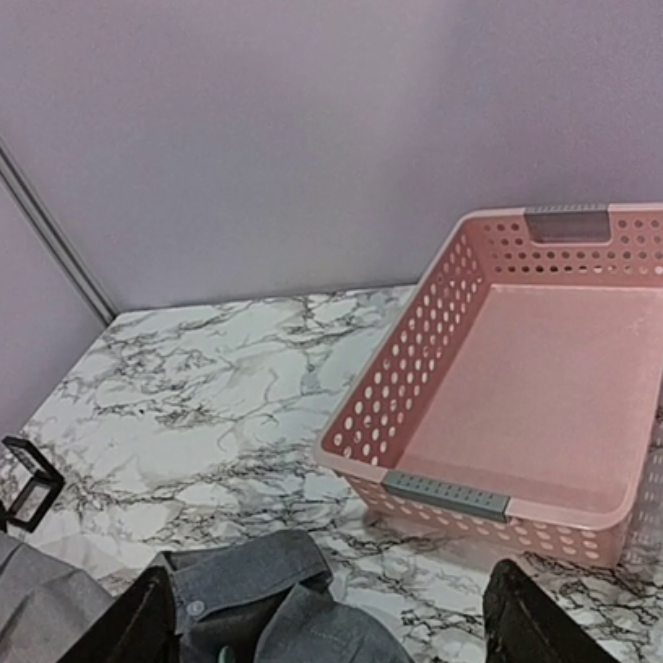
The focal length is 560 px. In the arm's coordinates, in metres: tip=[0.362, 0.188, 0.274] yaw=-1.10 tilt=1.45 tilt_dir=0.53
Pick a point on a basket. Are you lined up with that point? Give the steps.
Basket: at (494, 423)
Where the gripper would land if it went straight down: below the picture
Gap right in the picture ≈ 0.036 m
Gap up in the picture ≈ 0.249 m
Picture right, in the arm's axes = (cos(yaw), sin(yaw)) = (cos(-1.10), sin(-1.10)) = (0.454, -0.891)
Picture up, in the arm's axes = (-sin(yaw), cos(yaw)) = (0.891, 0.454)
Move = gap right · picture right + gap up · picture up = 0.036 · (0.454, -0.891) + 0.249 · (0.891, 0.454) = (0.238, 0.081) m
New position = tip + move = (0.362, 0.188) + (0.238, 0.081) = (0.600, 0.269) m
Distance to move = √(0.238² + 0.081²) = 0.251 m
Lined up (within 0.02 m)? 0.251 ≥ 0.02, so no
